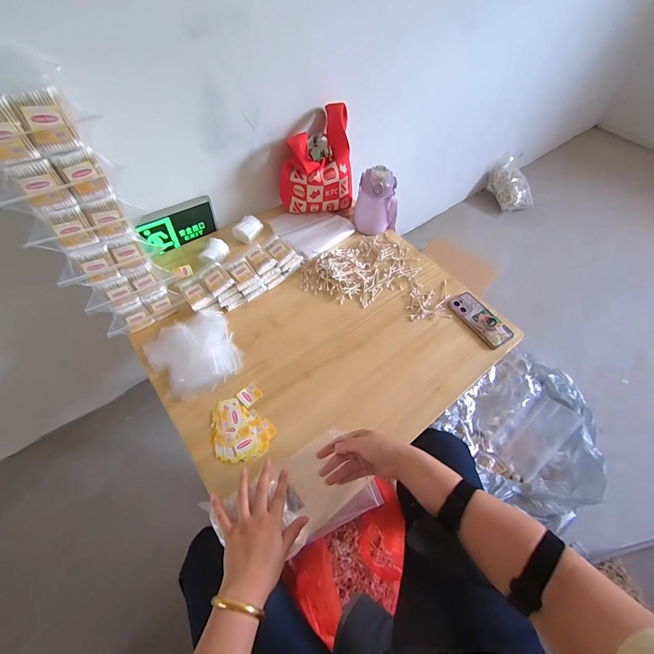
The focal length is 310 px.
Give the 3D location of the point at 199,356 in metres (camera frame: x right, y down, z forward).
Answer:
(-0.275, 0.063, 0.676)

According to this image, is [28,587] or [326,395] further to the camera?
[28,587]

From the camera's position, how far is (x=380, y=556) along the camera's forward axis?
2.659 ft

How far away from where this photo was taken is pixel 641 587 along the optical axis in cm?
88.7

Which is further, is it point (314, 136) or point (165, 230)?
point (314, 136)

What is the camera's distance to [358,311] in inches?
30.86

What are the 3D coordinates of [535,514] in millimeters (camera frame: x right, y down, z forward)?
(615, 554, 924)

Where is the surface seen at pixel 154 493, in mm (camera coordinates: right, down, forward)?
(-630, 610, 1145)

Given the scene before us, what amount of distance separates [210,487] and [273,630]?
0.241 meters

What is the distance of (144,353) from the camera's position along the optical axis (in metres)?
0.694

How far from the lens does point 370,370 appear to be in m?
0.704

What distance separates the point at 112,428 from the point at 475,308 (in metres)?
1.262

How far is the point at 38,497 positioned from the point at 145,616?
0.493m

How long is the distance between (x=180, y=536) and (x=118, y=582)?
0.206 meters

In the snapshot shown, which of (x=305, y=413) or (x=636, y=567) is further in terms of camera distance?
(x=636, y=567)

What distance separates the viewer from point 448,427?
3.395 ft

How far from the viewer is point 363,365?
2.326ft

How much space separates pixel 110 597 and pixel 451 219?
2213mm

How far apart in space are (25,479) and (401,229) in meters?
2.281

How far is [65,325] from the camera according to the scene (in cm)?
116.1

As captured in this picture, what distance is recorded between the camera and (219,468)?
1.887 ft

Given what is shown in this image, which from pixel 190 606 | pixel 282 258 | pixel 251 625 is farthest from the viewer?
pixel 282 258

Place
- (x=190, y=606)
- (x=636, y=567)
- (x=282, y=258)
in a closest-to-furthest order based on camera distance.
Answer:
(x=190, y=606)
(x=282, y=258)
(x=636, y=567)
